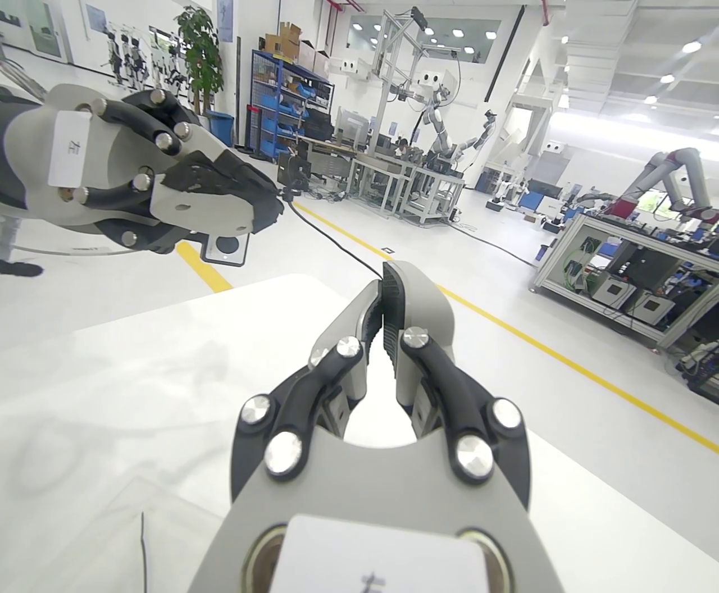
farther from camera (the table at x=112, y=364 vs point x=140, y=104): the table at x=112, y=364
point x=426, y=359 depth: 0.08 m
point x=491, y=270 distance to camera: 3.12 m
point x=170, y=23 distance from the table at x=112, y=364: 6.61 m
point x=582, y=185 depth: 5.24 m
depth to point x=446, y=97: 3.45 m
